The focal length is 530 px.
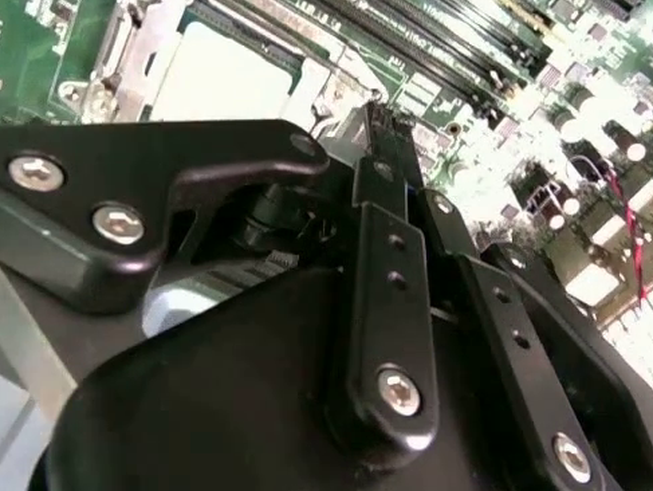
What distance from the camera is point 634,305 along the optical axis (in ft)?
0.638

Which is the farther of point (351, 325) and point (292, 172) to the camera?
point (292, 172)

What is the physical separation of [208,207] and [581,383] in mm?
81

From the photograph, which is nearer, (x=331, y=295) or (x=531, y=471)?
(x=531, y=471)

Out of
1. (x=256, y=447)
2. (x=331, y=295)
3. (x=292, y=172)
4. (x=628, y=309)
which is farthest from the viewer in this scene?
(x=628, y=309)

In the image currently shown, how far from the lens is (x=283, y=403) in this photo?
0.069 metres

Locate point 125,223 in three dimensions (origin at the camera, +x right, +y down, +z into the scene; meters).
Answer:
(-0.028, -0.003, 0.076)

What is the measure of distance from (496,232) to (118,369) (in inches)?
7.45

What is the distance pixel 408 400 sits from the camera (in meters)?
0.069

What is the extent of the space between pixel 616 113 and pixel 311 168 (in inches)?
5.48

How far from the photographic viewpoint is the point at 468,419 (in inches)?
3.18

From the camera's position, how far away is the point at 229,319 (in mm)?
76

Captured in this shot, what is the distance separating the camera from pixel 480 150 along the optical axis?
203 millimetres

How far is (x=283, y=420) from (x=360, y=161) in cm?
7.5

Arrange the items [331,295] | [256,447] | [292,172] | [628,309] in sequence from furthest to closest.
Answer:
[628,309]
[292,172]
[331,295]
[256,447]

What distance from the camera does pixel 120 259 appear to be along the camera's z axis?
71mm

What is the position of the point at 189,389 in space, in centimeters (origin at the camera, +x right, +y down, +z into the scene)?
(-1.6, 1.7, 6.4)

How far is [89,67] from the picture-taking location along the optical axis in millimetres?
191

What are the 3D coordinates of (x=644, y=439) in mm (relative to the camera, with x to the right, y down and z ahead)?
(55, 33, 90)

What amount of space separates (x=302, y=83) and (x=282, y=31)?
0.060 ft

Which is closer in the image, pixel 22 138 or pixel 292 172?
pixel 22 138

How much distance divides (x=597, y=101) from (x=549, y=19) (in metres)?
0.034

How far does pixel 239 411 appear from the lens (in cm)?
6.5
